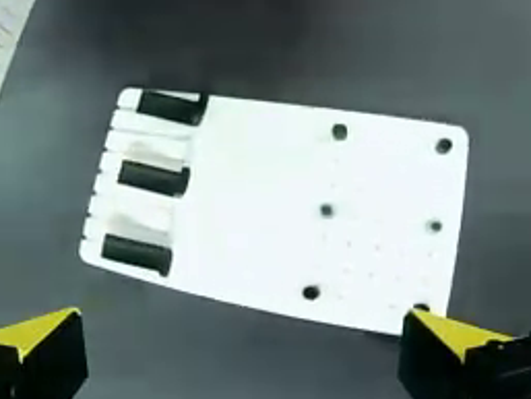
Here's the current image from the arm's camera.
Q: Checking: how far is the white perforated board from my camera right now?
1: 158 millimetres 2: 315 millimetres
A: 2
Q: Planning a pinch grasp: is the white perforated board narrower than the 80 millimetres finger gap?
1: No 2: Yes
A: 1
